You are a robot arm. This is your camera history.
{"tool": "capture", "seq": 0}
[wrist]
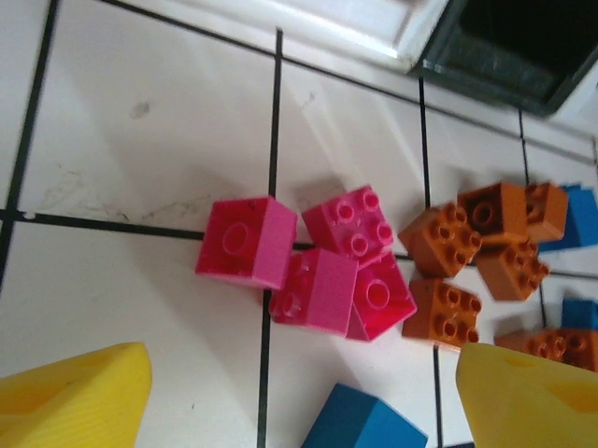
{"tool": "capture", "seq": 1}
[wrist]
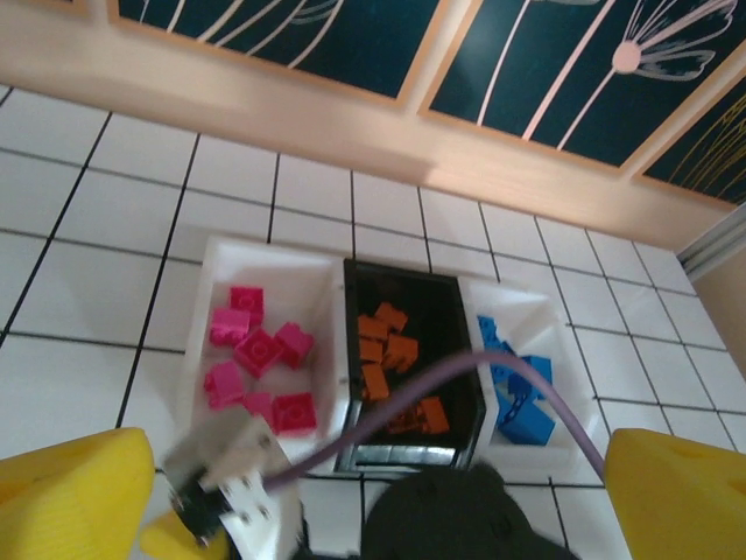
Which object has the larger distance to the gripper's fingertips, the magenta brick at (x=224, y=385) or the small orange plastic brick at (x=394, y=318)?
the small orange plastic brick

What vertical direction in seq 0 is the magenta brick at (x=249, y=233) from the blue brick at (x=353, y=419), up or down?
up

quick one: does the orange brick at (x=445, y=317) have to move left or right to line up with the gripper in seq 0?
left

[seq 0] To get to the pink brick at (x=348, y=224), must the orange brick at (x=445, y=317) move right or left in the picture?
left

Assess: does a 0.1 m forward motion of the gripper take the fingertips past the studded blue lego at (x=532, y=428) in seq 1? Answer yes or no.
no

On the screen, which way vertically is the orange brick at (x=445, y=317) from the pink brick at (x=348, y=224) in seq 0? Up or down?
down

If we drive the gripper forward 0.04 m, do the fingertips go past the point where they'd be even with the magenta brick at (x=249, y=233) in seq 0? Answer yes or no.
no

